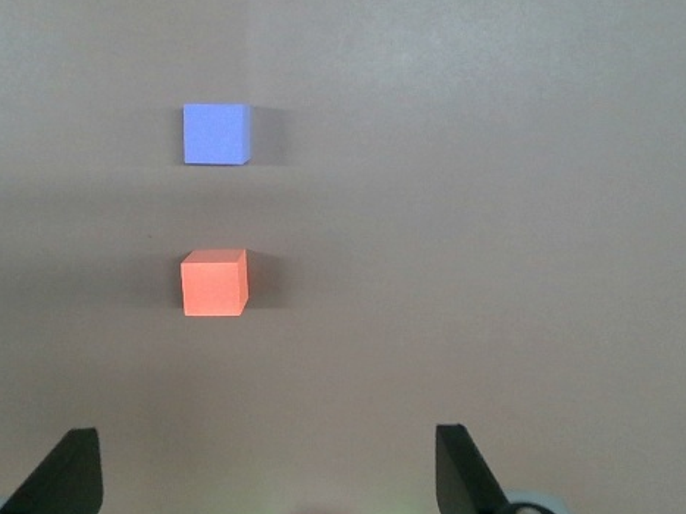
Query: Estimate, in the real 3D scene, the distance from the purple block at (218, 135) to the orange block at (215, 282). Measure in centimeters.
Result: Estimated: 15.5 centimeters.
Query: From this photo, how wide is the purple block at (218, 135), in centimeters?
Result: Roughly 6.9 centimeters.
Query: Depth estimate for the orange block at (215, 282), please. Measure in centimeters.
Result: Looks like 60.9 centimeters.
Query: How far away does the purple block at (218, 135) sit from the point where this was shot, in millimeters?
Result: Approximately 576 millimeters.
